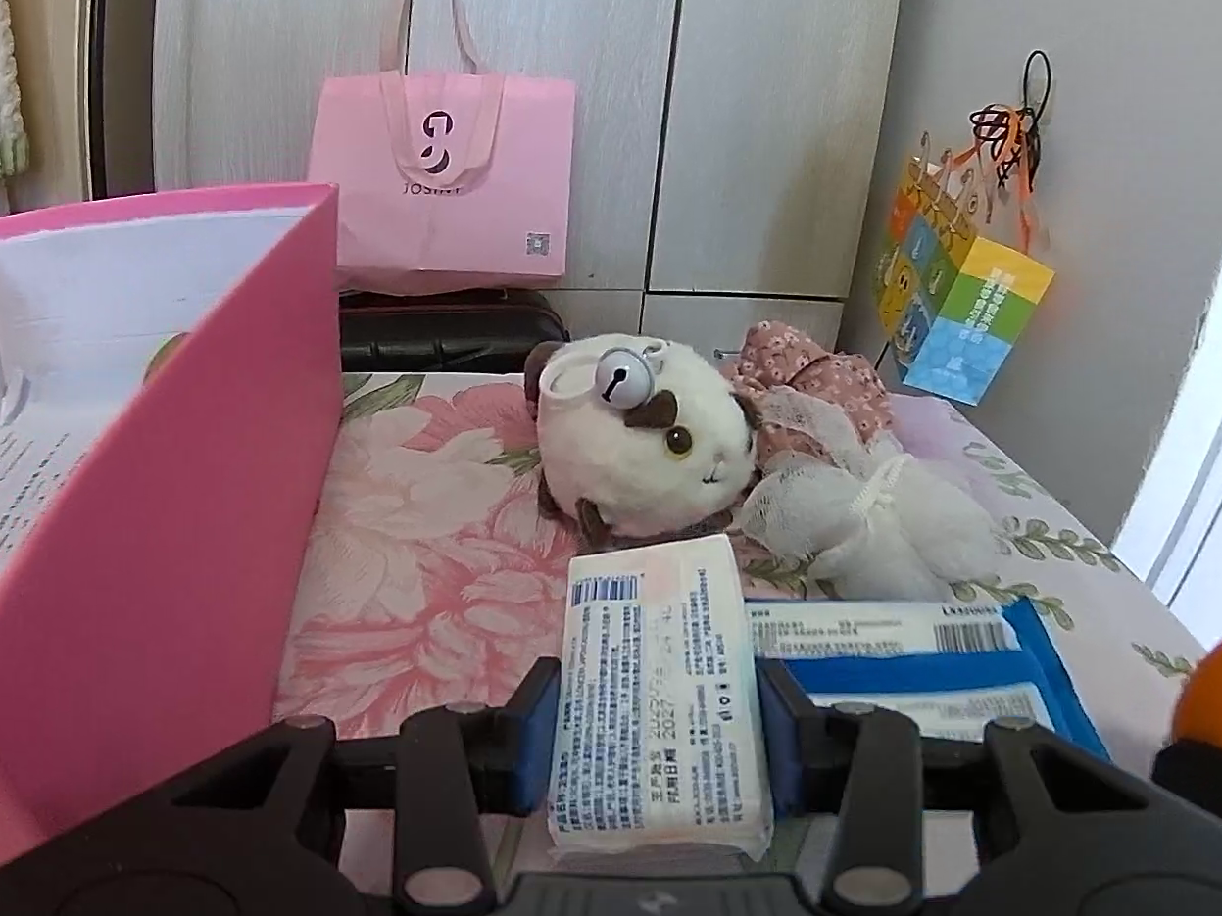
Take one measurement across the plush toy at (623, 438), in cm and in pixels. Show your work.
Real size ≈ 7.9 cm
Endpoints: (538, 451), (758, 420)
Size in the image = √((758 - 538)² + (451 - 420)²) = 222 px
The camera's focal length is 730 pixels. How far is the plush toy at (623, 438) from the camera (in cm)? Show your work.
Depth = focal length × real size / size in the image = 730 × 7.9 / 222 = 26.0 cm
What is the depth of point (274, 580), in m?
0.194
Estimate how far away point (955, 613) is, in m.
0.215
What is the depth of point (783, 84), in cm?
91.6
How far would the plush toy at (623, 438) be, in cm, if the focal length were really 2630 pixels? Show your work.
Depth = focal length × real size / size in the image = 2630 × 7.9 / 222 = 93.6 cm
